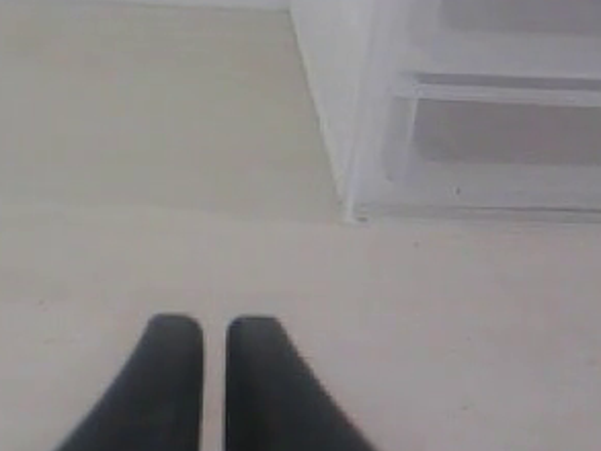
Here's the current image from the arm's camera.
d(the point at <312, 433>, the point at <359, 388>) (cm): 31.9
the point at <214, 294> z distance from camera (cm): 43.8
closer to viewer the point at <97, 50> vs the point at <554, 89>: point at <554, 89>
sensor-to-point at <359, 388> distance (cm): 40.4
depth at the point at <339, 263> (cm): 46.7
